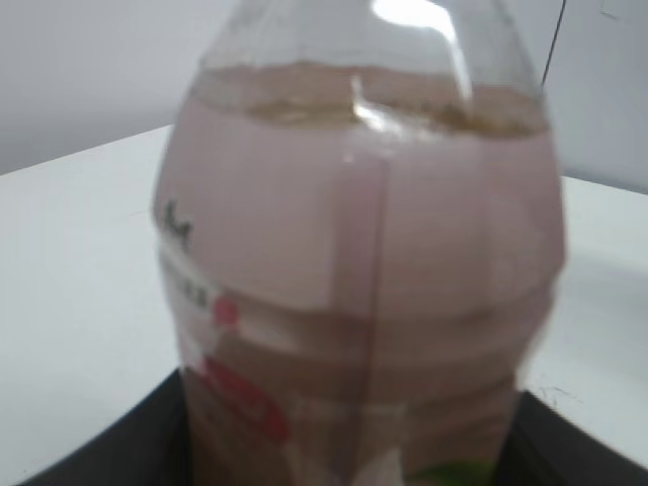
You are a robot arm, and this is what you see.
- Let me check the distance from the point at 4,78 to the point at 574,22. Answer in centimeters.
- 50.9 centimetres
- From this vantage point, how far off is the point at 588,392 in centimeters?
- 24.7 centimetres
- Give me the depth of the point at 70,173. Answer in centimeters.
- 43.6 centimetres
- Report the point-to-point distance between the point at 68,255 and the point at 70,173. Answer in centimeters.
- 13.8 centimetres
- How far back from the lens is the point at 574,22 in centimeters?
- 42.5 centimetres
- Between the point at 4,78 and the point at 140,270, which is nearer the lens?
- the point at 140,270
